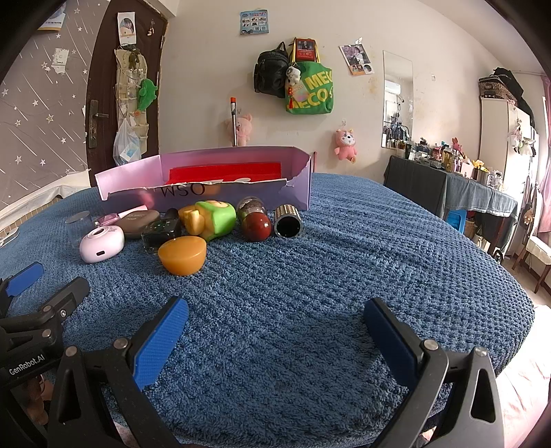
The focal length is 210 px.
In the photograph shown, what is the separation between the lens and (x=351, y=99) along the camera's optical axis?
1.226 metres

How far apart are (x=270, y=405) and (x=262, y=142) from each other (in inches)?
59.70

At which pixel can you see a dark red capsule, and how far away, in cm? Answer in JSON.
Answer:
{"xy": [256, 224], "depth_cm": 17.8}

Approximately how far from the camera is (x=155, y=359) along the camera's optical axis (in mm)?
64

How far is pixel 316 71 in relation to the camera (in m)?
1.011

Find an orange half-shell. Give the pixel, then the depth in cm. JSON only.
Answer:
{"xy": [183, 254], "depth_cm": 13.6}

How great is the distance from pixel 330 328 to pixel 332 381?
3.1 centimetres

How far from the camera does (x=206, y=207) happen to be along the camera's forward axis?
0.568ft

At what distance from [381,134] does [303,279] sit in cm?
167.2

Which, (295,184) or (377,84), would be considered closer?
(295,184)

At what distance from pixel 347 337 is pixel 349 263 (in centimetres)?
7.0

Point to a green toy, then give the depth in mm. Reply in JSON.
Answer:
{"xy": [214, 219], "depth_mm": 169}

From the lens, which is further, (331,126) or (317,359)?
(331,126)

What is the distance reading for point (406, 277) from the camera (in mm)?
134

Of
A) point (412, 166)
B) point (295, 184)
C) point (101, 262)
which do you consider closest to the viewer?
point (101, 262)

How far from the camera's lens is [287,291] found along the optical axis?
0.128 metres

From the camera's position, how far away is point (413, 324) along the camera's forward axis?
9.6cm

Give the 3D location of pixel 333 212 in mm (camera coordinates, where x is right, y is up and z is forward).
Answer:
(71, 34, 255)

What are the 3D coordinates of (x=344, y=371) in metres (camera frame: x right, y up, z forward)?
(0.031, -0.059, 0.077)

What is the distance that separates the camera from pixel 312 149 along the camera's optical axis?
140.6 centimetres

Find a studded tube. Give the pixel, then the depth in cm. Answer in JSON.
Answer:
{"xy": [288, 226], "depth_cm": 19.0}
